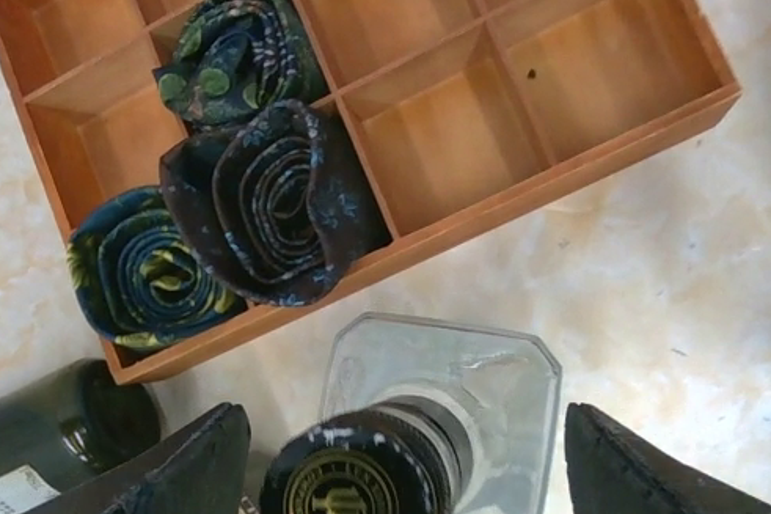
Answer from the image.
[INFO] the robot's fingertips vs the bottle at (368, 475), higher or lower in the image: higher
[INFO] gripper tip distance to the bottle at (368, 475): 4.8 centimeters
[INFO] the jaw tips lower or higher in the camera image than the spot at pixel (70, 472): higher
